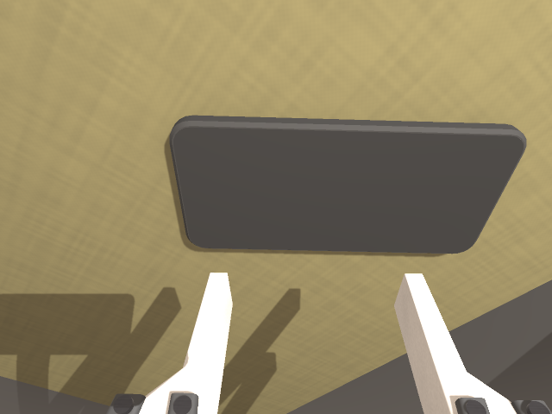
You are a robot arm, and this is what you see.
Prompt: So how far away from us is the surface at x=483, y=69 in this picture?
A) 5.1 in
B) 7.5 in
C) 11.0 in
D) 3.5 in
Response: A) 5.1 in

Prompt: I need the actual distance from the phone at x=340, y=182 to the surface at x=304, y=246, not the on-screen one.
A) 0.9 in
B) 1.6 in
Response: B) 1.6 in

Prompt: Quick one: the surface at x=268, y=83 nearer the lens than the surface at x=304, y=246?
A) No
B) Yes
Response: B) Yes

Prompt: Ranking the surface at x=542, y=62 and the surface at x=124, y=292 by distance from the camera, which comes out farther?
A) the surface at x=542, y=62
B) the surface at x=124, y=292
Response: B) the surface at x=124, y=292

